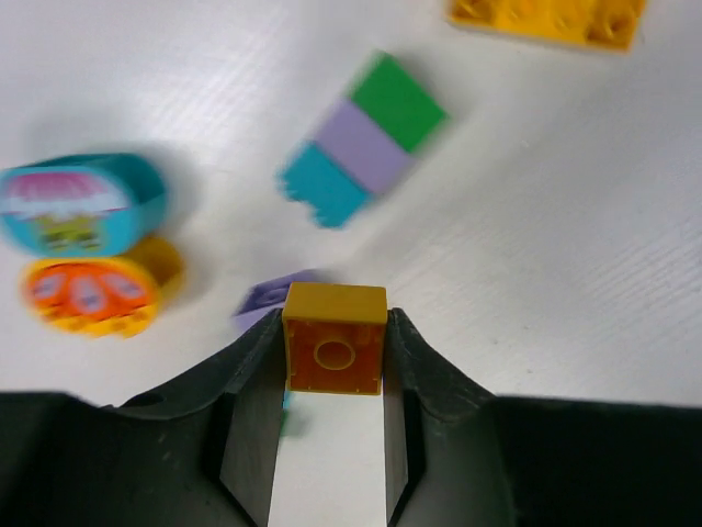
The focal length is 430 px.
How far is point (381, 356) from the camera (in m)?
0.13
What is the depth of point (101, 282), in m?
0.17
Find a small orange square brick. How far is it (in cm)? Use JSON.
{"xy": [335, 351], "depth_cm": 13.3}
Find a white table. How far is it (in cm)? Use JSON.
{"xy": [570, 220], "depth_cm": 17.8}
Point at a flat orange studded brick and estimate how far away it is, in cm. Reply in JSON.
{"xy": [548, 20], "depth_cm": 13.5}
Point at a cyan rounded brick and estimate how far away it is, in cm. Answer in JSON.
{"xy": [82, 203], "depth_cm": 15.9}
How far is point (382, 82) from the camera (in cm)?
13.4
